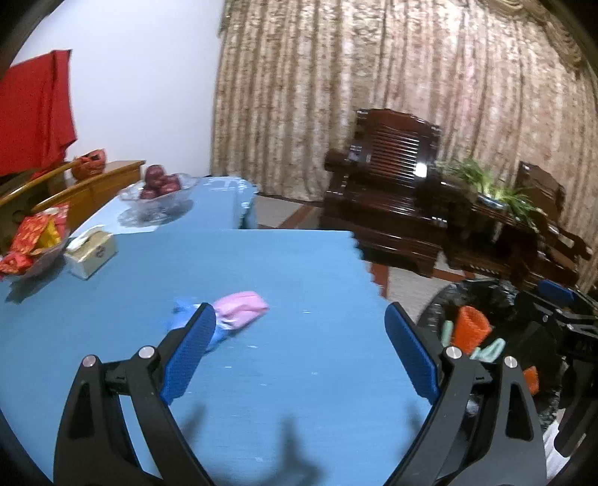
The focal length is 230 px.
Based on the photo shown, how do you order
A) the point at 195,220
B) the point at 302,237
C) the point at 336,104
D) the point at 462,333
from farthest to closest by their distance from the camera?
the point at 336,104 > the point at 195,220 > the point at 302,237 > the point at 462,333

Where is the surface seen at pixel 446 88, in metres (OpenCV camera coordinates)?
(1.259, -1.366, 1.339)

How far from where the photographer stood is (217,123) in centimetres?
218.6

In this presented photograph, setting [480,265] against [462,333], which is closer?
[462,333]

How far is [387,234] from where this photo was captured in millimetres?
1291

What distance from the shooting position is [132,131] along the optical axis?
1273 millimetres

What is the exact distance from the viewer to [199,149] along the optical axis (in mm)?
2140

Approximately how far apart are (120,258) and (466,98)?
94.62 inches

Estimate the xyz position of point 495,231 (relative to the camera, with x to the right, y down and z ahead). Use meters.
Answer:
(1.867, -0.137, 1.624)

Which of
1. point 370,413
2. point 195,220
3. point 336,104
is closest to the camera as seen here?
point 370,413

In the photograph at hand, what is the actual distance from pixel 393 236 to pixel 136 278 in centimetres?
127.0

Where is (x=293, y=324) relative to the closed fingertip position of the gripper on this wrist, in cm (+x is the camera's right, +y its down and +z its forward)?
(-1.1, 7.9, 18.9)

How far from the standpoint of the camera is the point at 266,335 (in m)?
0.29

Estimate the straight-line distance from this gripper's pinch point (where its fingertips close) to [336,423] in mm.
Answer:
174

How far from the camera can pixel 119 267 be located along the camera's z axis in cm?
37.6

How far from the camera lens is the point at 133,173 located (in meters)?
1.10

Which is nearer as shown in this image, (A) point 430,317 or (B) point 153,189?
(A) point 430,317

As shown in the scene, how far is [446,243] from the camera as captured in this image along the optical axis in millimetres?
1561

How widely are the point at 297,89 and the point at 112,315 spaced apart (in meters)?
2.24

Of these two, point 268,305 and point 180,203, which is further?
point 180,203

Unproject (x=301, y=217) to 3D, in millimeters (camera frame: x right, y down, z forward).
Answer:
(1, -242, 1945)

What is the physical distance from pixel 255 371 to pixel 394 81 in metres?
2.13

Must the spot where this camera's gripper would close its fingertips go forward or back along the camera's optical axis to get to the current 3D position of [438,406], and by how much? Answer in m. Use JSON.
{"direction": "back", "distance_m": 0.087}

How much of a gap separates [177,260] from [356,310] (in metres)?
0.36

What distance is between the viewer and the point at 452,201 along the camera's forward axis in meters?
1.08

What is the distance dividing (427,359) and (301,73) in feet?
7.73

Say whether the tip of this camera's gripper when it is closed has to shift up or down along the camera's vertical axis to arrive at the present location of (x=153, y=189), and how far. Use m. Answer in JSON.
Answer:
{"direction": "up", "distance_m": 0.199}
